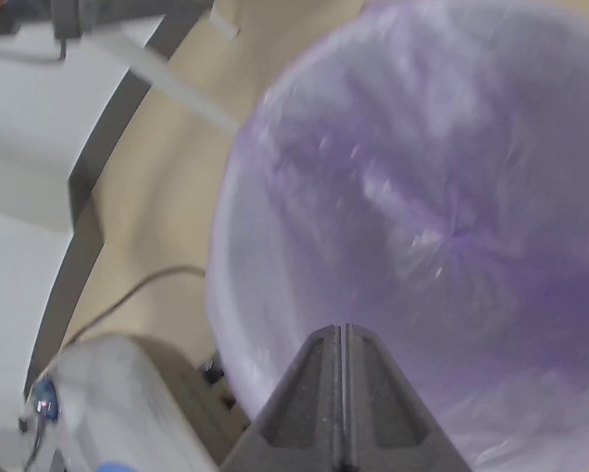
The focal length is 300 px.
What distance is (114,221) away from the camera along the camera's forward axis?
78.9cm

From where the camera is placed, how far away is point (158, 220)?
64.9 centimetres

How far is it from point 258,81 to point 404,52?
0.486 m

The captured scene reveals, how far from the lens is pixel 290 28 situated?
53.8 centimetres

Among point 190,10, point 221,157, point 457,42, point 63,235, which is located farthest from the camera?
point 63,235

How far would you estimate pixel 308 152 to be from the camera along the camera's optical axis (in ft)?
0.617

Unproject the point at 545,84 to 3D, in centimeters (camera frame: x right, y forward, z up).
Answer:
(12.0, 10.2, 6.8)

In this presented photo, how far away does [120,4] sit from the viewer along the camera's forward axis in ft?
0.384

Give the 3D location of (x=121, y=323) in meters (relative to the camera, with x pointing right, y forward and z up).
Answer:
(-0.406, 0.677, -0.214)

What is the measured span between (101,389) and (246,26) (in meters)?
0.761

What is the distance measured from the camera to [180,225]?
1.955 ft

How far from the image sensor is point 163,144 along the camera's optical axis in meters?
0.718

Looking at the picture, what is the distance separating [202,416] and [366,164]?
0.225 meters

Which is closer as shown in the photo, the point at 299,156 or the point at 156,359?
the point at 299,156

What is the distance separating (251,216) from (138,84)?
931 mm

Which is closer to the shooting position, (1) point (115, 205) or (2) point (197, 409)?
(2) point (197, 409)

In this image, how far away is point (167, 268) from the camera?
59.2 cm

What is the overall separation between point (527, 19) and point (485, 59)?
1.23 inches

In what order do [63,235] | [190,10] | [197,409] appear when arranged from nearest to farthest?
[190,10]
[197,409]
[63,235]

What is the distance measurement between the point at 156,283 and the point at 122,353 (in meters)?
0.398

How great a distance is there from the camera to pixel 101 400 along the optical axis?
0.725 ft

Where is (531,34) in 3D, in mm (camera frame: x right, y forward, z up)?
(105, 89, 86)

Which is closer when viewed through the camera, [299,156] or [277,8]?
[299,156]
